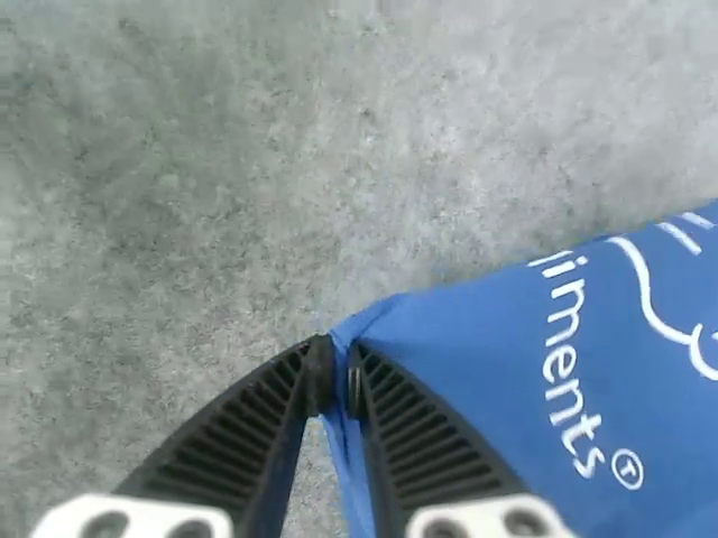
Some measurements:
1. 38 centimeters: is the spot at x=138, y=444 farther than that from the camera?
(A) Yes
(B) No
B
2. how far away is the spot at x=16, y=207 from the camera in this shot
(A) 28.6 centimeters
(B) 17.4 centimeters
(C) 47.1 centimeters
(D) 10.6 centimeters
B
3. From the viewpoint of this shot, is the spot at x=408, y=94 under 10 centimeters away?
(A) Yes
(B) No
B
